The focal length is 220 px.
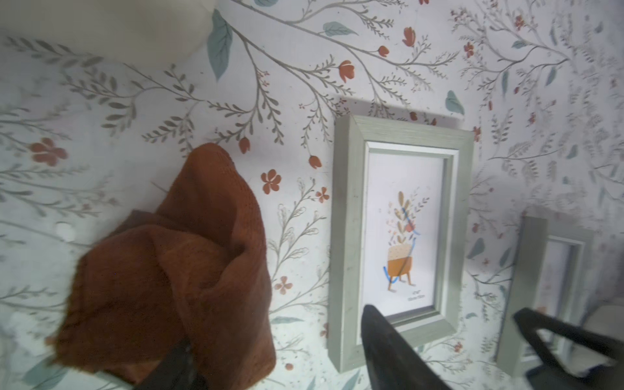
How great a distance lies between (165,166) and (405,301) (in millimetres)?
226

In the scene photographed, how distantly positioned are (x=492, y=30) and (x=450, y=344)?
309 millimetres

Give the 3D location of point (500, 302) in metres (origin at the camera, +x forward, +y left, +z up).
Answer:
(0.278, -0.224, -0.120)

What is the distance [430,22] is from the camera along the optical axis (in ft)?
0.637

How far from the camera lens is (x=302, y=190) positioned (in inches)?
6.44

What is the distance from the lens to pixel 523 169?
10.56 inches

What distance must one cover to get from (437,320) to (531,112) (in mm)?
240

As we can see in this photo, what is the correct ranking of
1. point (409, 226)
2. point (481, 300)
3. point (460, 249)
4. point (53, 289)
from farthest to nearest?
point (481, 300) > point (460, 249) > point (409, 226) > point (53, 289)

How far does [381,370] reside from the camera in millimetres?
80

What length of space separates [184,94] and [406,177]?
0.181 m

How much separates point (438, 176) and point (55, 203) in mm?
276

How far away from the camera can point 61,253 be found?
111mm

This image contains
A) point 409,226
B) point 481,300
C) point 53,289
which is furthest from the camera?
point 481,300

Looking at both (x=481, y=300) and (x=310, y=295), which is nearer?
(x=310, y=295)

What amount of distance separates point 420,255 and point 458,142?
0.104 meters

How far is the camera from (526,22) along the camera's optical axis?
0.802ft

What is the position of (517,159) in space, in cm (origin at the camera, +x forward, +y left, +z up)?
(26.3, -23.1, 3.8)

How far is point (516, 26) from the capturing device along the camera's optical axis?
9.40 inches

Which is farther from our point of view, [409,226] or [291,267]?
[409,226]

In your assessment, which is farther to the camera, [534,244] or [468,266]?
[534,244]

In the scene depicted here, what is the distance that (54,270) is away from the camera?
110 mm

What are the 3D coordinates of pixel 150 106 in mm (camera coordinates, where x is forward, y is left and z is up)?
(121, 95, 48)

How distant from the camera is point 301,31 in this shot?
0.151 metres
